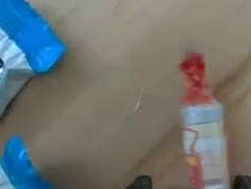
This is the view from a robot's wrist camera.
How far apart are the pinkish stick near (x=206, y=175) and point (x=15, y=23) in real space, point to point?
about 76 millimeters
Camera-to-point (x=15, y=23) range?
about 118 millimeters
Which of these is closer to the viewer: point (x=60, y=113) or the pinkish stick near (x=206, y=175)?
the pinkish stick near (x=206, y=175)
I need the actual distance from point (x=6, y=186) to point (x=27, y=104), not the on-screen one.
about 29 millimeters
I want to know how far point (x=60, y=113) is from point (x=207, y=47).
about 53 millimeters
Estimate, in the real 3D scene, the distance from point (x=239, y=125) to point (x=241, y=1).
about 39 millimeters
